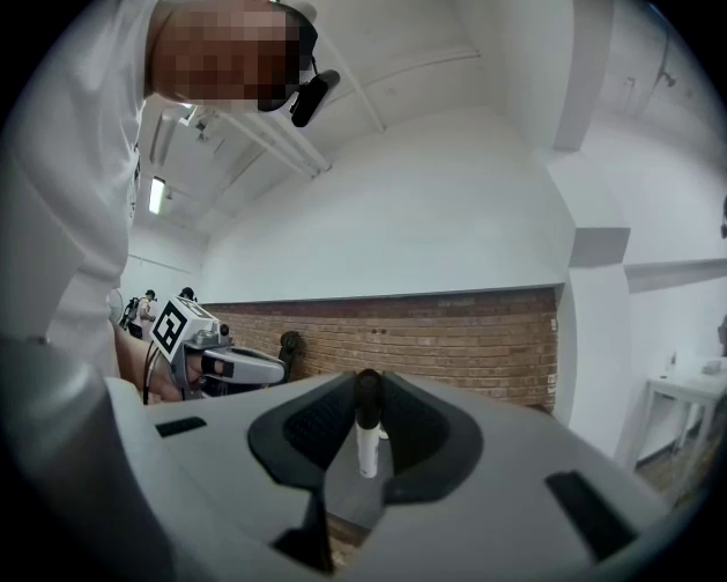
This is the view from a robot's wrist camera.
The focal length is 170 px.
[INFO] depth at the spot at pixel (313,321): 1457 millimetres
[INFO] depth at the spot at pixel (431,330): 994 millimetres
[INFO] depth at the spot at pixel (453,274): 868 millimetres
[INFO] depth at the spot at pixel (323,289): 1283 millimetres
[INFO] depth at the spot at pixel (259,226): 2086 millimetres
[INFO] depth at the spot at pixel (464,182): 910 millimetres
